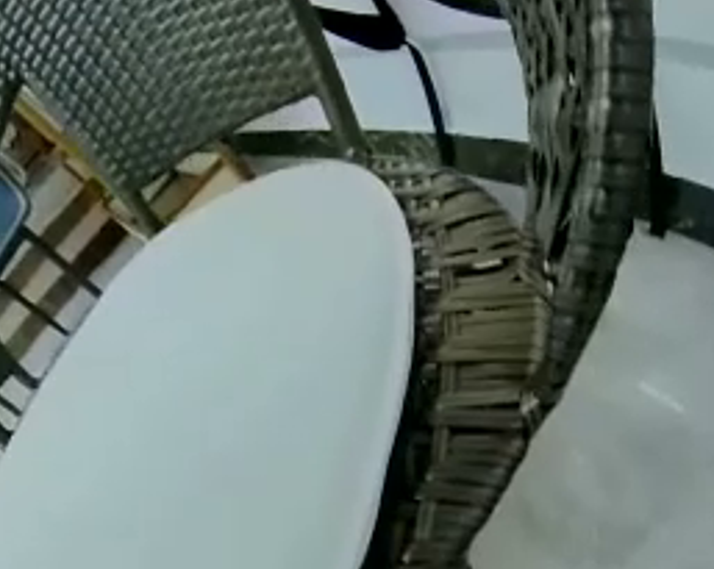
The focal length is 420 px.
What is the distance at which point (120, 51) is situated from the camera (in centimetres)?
34.4

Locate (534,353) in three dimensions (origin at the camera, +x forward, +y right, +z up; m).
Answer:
(0.178, 0.073, -0.025)

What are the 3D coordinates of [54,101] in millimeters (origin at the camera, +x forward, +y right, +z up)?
(351, -276, 205)

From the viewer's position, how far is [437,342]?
19.8 cm

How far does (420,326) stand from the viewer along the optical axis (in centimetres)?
20.8

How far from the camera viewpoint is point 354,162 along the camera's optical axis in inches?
14.66

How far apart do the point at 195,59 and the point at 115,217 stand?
1146 mm

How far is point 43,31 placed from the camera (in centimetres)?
32.2

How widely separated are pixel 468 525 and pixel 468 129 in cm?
77.6

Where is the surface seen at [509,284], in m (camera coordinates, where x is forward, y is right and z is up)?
(0.209, 0.071, 0.002)

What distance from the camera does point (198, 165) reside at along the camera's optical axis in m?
1.18

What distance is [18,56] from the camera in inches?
12.74

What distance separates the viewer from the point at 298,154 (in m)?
1.17

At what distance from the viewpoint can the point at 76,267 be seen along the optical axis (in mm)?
1342

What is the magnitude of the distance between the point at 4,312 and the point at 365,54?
5.472 feet

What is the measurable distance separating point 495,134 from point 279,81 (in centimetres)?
52.3

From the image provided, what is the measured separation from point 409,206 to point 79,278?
134.2cm
